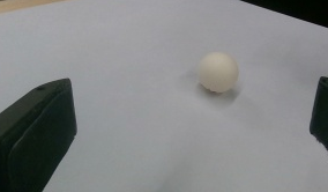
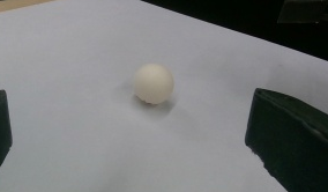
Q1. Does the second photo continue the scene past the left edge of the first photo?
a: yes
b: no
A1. b

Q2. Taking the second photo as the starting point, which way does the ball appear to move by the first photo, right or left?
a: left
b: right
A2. b

